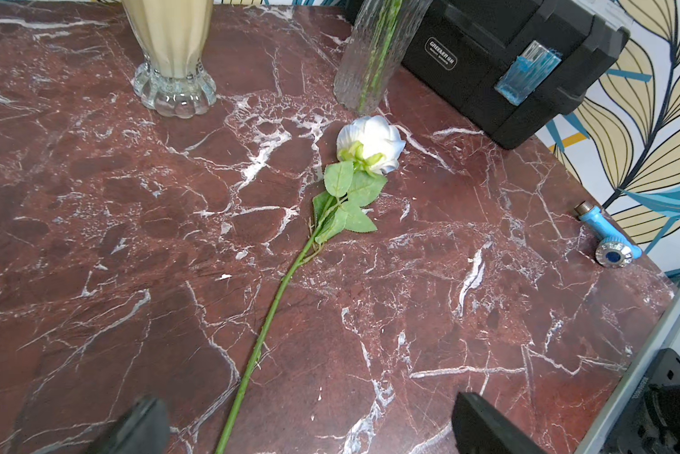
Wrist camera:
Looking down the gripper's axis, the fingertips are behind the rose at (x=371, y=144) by 11 inches.
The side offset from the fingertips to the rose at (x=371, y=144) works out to 3 inches to the right.
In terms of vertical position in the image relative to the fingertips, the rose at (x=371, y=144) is further up.
